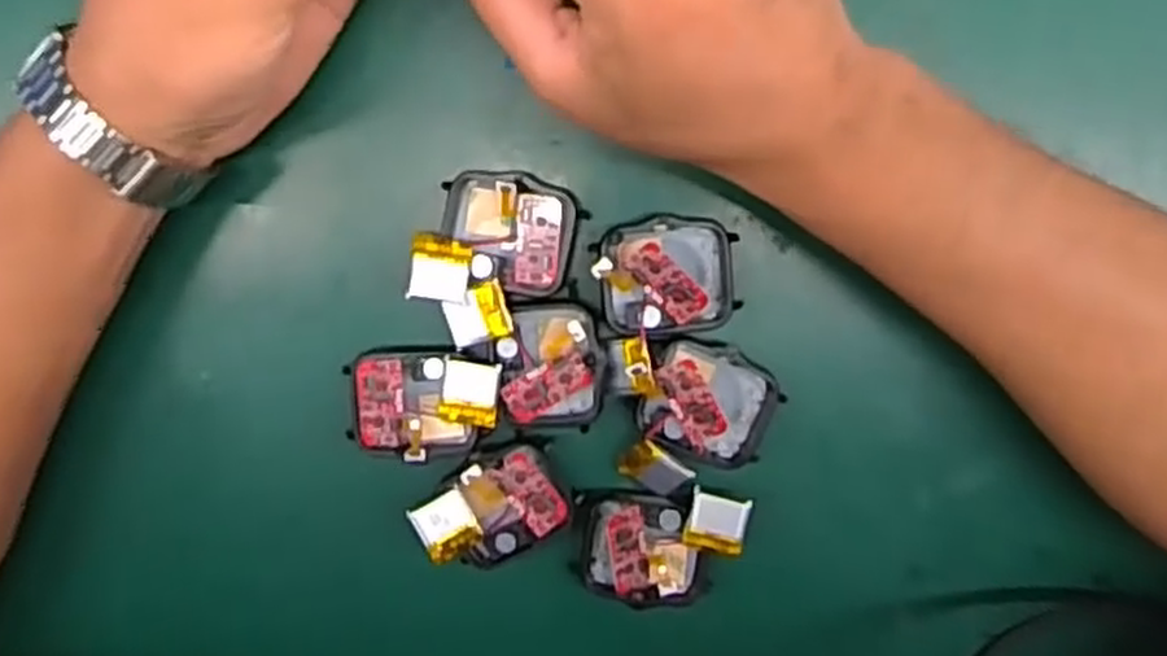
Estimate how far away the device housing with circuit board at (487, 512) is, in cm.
33.2
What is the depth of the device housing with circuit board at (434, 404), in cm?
33.0
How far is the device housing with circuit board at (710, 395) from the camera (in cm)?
32.6
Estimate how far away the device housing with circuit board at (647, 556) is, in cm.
33.5
